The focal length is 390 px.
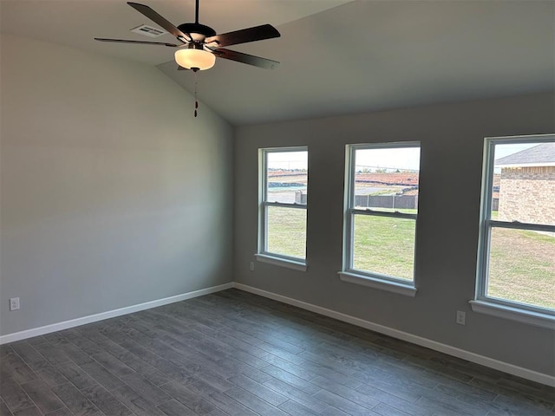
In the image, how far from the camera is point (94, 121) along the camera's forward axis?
4098mm

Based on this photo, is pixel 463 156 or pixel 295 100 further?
pixel 295 100

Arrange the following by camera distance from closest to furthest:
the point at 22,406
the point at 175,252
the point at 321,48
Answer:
the point at 22,406 < the point at 321,48 < the point at 175,252

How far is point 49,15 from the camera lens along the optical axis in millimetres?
3062

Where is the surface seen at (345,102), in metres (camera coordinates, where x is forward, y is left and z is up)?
(3.98, -0.70, 1.09)

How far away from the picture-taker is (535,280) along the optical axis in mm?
3188

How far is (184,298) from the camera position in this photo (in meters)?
5.01

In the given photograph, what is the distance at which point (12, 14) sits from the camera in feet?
10.0

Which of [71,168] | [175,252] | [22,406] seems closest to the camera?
[22,406]

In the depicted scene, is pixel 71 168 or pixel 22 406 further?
pixel 71 168

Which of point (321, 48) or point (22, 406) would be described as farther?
point (321, 48)

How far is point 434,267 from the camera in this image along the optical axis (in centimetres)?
365

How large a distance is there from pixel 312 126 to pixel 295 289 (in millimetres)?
2010

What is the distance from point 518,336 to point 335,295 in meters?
1.82

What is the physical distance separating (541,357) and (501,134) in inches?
71.7

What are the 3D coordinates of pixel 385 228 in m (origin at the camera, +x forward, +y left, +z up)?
(4.09, -1.15, -0.22)

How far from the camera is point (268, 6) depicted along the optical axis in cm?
278

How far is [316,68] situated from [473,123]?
148 cm

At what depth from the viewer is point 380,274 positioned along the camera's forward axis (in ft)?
13.5

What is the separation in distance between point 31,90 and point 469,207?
420cm

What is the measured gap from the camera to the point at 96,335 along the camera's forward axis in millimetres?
3857

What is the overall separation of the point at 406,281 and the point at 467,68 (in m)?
2.05

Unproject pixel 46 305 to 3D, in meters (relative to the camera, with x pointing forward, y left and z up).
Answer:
(3.88, 2.33, -0.98)
